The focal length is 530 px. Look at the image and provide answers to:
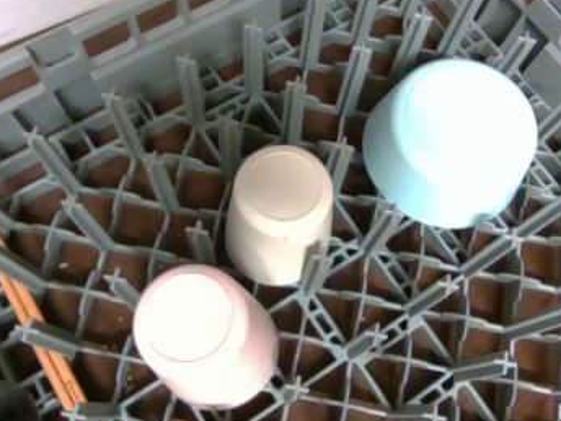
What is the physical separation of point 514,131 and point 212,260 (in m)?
0.213

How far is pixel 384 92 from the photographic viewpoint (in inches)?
17.05

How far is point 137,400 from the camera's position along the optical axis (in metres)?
0.348

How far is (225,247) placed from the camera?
0.367 meters

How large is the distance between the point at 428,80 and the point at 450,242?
0.123 m

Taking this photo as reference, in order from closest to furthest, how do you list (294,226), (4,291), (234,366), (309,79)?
(234,366)
(294,226)
(4,291)
(309,79)

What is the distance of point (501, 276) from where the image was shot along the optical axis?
0.384 metres

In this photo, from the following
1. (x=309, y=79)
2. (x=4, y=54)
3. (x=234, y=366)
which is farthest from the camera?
(x=309, y=79)

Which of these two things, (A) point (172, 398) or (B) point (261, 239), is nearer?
(B) point (261, 239)

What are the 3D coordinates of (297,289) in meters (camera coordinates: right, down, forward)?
(0.012, 0.056, 0.374)

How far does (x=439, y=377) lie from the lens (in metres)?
0.364

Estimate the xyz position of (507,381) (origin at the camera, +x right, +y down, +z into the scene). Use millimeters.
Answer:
(160, 120, 361)

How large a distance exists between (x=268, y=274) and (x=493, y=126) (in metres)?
0.175

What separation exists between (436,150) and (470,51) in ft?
0.540

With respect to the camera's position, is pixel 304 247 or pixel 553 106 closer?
pixel 304 247

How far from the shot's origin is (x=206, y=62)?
17.21 inches

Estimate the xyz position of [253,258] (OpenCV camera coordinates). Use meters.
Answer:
(-0.017, 0.031, 0.338)

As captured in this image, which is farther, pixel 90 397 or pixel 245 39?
pixel 245 39

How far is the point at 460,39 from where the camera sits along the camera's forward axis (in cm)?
42.3

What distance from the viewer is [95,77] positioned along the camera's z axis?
0.387 meters

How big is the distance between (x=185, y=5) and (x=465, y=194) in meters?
0.234

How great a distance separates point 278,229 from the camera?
29.7cm

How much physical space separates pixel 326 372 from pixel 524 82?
288 mm
